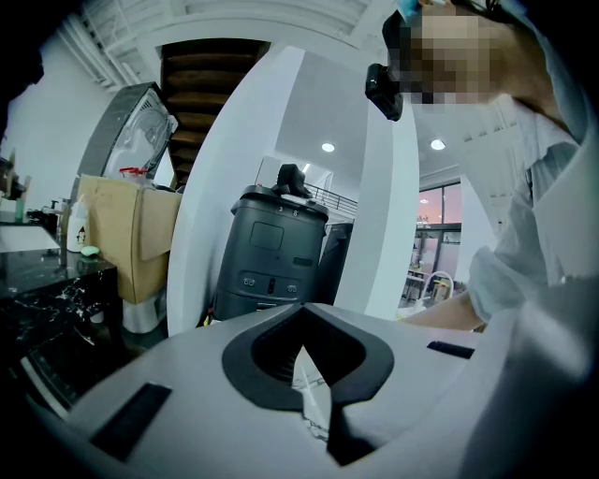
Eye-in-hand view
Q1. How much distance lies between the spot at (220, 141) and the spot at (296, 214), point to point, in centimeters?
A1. 53.6

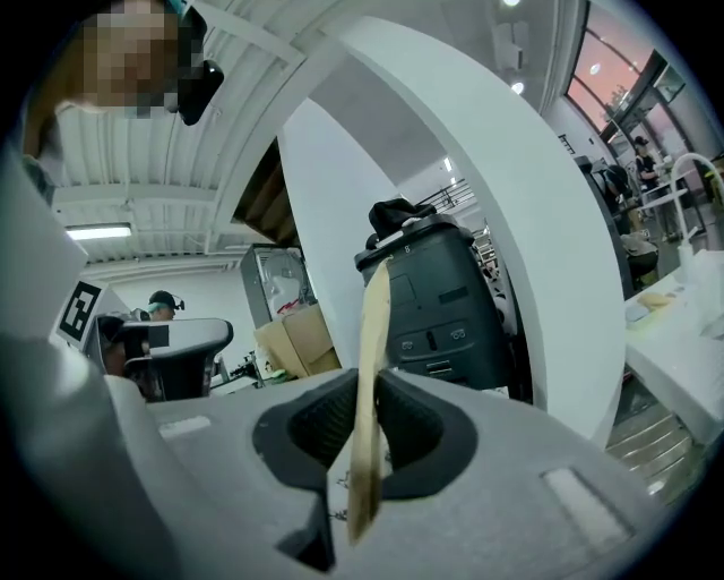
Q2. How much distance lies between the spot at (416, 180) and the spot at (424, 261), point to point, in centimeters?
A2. 624.8

